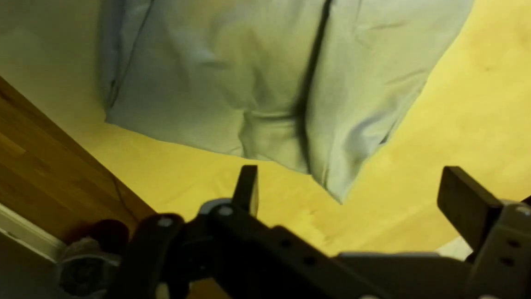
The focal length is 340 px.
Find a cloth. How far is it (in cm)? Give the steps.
Pixel: (269, 68)
Endpoints: (104, 89), (421, 89)
Apparent size = 421 - 104 = 317 px
Actual size ≈ 28.4 cm
Distance = focal length × actual size / apparent size = 340 × 28.4 / 317 = 30.5 cm
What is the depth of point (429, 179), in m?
0.381
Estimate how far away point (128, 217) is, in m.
1.646
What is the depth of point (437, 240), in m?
0.427
